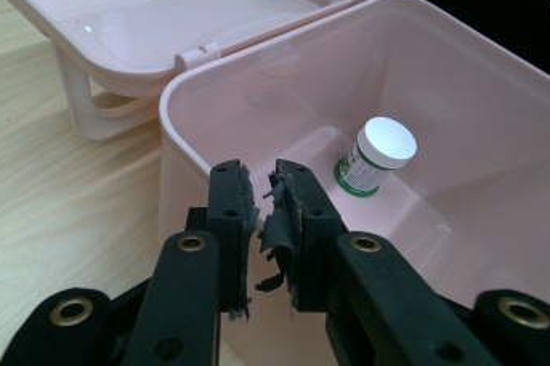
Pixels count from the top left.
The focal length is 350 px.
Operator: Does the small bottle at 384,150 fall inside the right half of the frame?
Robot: Yes
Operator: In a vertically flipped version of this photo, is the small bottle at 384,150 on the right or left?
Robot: Right
